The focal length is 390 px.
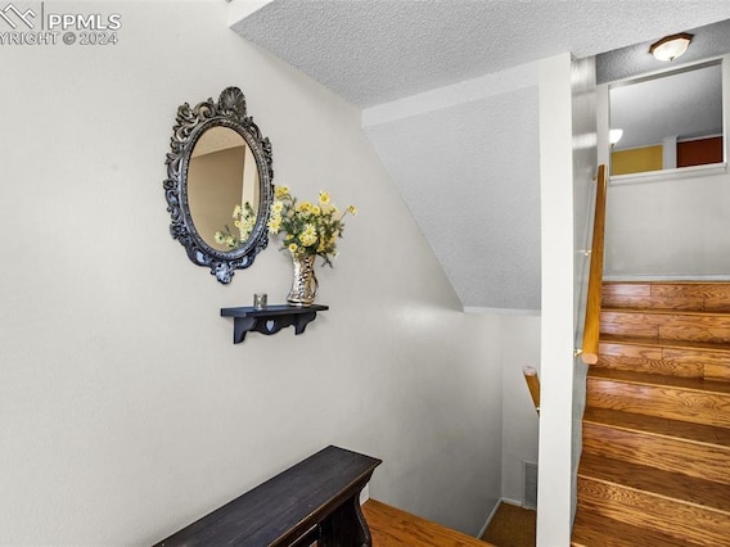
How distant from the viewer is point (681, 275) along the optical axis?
3584 mm

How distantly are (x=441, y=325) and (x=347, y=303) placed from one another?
122cm

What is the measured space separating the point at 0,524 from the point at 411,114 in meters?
2.20

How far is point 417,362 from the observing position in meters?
2.78

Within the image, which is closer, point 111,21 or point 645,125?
point 111,21

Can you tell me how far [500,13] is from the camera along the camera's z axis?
1.46 meters

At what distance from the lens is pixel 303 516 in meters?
1.34

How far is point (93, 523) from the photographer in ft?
3.73

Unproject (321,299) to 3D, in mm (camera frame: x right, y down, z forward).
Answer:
(-213, 131, 1949)

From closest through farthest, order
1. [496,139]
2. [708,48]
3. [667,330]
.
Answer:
1. [496,139]
2. [667,330]
3. [708,48]

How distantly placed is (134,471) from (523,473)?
415 centimetres

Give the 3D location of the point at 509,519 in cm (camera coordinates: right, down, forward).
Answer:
(150, 256, 404)

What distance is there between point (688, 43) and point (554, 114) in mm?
2372

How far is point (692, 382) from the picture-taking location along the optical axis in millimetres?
2155

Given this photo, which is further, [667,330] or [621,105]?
[621,105]

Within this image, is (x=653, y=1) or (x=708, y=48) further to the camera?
(x=708, y=48)

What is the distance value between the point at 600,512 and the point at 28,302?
2.38m

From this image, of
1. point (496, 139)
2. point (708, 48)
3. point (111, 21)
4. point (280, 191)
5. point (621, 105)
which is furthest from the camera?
point (621, 105)

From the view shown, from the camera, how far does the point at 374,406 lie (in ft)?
7.69

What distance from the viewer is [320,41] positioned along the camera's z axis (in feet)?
5.37

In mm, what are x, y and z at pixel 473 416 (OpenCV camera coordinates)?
(1023, 1349, 3669)

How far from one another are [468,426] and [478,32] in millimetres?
3132

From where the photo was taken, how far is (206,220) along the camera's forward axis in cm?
143
